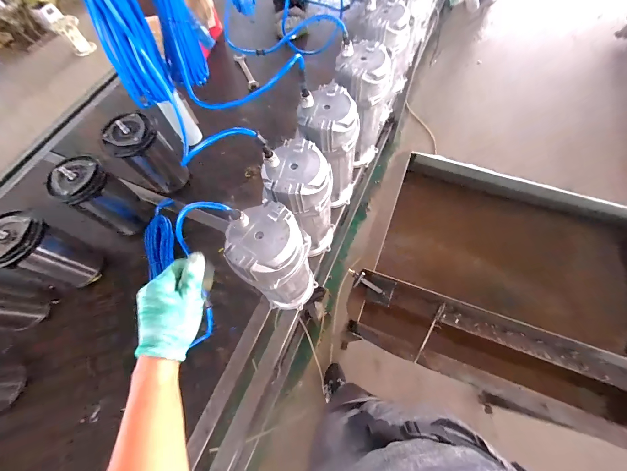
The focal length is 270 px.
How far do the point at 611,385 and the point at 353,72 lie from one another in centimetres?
88.6

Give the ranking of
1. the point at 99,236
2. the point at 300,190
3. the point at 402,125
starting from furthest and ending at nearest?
the point at 402,125 → the point at 99,236 → the point at 300,190

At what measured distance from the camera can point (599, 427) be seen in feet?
1.809

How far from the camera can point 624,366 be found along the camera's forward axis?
0.585m

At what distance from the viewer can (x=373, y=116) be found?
653mm

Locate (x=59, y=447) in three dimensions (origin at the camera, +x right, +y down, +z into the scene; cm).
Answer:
(-65.9, 55.0, 69.5)

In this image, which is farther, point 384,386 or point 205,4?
point 384,386

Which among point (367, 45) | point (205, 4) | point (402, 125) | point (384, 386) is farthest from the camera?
point (402, 125)

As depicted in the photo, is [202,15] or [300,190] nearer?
[300,190]

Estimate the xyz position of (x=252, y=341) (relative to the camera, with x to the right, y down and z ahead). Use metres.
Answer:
(-0.144, 0.251, 0.636)

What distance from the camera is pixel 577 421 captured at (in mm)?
565

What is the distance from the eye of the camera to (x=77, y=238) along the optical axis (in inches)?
29.32

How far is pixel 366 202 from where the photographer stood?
1684mm

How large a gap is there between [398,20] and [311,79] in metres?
0.474

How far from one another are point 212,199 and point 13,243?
1.491ft

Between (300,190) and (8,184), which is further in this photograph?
(8,184)

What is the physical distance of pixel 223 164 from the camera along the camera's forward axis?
0.845 m

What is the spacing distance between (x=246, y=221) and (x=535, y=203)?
93.9cm

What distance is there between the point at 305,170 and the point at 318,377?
1162mm

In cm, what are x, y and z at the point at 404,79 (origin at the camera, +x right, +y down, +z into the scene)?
(32.3, -55.3, 95.2)

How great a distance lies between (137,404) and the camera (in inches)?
11.60

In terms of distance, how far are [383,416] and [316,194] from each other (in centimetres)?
38.4

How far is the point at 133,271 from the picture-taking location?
87.6 centimetres
